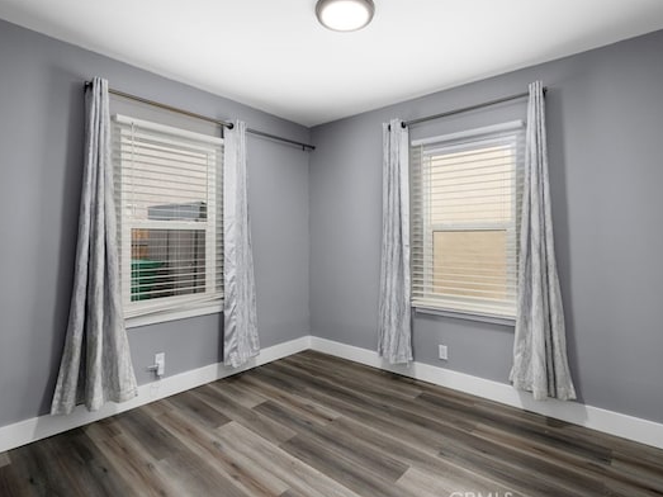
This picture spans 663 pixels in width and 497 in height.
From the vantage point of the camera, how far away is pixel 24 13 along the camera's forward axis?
6.95 feet

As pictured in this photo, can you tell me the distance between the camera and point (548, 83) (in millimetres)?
2647

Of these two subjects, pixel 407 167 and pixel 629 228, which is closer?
pixel 629 228

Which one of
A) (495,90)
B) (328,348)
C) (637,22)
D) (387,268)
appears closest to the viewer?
(637,22)

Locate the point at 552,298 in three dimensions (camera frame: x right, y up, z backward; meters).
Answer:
(1.52, -0.34, -2.52)

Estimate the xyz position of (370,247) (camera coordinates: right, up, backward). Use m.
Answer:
(0.40, 0.01, -3.72)

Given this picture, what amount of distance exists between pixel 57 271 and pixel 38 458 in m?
1.10

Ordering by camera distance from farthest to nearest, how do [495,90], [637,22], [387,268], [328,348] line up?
[328,348], [387,268], [495,90], [637,22]

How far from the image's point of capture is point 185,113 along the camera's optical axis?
9.90ft

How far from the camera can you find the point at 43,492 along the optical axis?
188cm

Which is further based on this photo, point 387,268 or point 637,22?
point 387,268

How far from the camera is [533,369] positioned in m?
2.56

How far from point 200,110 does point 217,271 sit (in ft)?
4.73

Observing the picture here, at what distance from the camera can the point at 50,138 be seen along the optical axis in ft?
7.75

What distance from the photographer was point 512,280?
9.45 feet

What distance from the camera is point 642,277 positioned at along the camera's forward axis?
7.65 feet

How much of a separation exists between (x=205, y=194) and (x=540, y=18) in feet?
9.10

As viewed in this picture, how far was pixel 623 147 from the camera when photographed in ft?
7.80

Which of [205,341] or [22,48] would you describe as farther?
[205,341]

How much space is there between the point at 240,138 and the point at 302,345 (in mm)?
2324

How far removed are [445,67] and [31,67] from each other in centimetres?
284

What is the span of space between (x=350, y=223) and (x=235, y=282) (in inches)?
52.3

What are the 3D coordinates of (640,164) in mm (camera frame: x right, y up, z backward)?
(1980, 542, -2321)
